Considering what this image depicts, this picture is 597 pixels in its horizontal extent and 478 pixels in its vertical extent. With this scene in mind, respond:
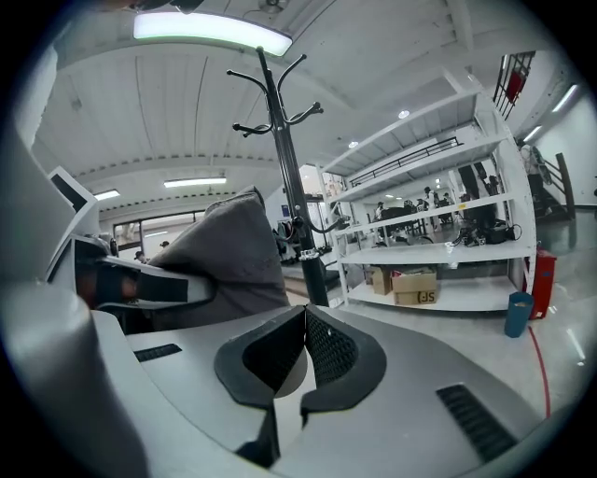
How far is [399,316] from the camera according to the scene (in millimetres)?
1178

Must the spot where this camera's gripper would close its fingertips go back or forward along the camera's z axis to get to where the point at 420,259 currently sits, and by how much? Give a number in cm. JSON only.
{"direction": "forward", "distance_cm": 91.6}

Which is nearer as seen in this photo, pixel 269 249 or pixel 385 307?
pixel 269 249

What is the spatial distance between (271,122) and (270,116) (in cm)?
2.9

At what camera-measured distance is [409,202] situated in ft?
4.04

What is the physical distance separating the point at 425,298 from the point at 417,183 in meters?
1.22

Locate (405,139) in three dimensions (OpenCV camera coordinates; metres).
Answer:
(1.094, -1.061, 1.138)

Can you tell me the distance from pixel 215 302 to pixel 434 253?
1.58 m

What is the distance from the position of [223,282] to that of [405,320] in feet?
5.40

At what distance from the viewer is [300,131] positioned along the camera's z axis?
2.02m

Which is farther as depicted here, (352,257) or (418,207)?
(352,257)

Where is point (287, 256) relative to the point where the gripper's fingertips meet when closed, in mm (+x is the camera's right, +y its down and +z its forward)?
(-525, 560, 4566)

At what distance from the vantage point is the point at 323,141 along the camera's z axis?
2.34 meters

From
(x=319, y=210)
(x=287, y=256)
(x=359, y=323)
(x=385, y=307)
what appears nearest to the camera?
(x=359, y=323)

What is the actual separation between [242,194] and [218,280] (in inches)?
3.25

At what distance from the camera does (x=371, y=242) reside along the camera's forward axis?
2077mm

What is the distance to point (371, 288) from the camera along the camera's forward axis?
164.3 centimetres

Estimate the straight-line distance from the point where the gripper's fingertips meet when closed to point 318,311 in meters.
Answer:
0.02

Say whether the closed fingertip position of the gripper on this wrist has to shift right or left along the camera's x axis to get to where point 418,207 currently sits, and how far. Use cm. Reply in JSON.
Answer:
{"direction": "right", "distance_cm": 118.3}

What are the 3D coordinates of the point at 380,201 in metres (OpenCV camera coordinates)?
(1.010, -0.487, 1.703)

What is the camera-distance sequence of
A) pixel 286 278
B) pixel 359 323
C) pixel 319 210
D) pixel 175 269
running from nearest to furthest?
pixel 359 323
pixel 175 269
pixel 286 278
pixel 319 210

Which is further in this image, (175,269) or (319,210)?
(319,210)

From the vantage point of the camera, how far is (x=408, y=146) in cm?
127.2

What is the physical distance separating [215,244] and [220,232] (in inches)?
0.42

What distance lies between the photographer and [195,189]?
3.04m

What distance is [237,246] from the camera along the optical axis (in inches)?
4.52

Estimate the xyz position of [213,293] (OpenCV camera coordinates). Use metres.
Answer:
(-0.085, 0.052, 0.114)
